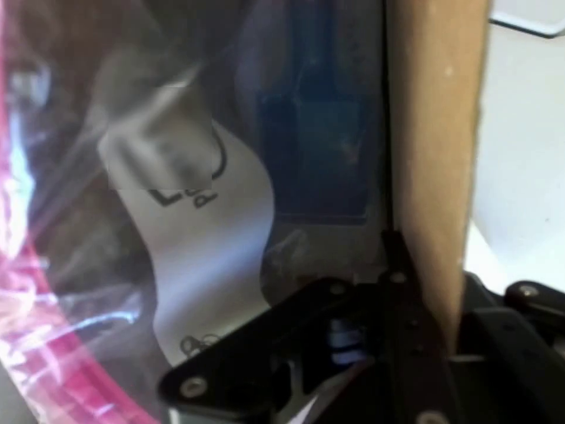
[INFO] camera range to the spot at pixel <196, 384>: 3 in.
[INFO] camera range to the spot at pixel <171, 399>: 3 in.
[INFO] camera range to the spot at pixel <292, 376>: 4 in.
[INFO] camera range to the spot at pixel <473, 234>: 14 in.
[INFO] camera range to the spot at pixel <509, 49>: 12 in.
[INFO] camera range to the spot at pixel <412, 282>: 5 in.
